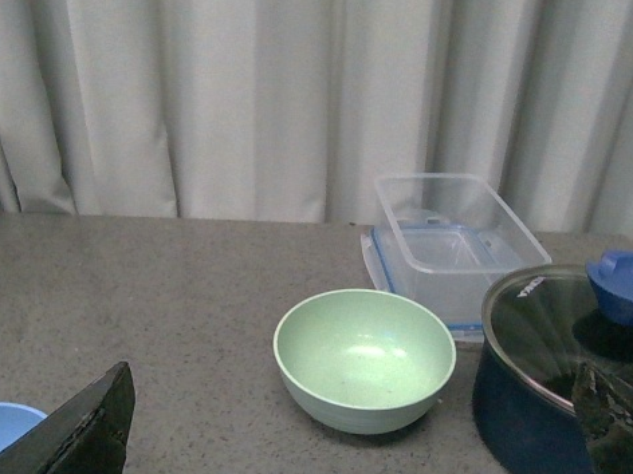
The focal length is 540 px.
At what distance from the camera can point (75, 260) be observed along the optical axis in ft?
1.968

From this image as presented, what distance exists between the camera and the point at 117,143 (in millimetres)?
626

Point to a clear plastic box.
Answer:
(459, 243)

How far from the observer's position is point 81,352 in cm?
46.2

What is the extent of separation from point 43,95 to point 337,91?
13.41 inches

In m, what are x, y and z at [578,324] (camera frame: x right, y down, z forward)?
(0.181, 0.061, 0.370)

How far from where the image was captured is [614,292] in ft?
1.055

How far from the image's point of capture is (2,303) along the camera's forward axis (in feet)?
1.723

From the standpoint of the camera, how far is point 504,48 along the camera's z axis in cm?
60.1

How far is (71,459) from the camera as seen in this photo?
75 mm

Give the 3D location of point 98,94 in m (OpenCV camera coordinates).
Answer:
(-0.243, -0.159, 0.591)

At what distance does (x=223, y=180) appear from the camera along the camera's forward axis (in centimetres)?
65.8

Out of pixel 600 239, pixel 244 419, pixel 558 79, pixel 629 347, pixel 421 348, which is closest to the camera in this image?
pixel 629 347

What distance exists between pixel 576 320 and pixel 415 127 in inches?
12.91

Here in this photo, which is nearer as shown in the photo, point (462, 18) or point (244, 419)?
point (244, 419)

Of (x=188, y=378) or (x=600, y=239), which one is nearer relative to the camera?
(x=188, y=378)

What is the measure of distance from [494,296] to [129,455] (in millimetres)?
287

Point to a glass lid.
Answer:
[549,318]

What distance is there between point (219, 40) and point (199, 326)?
302 mm
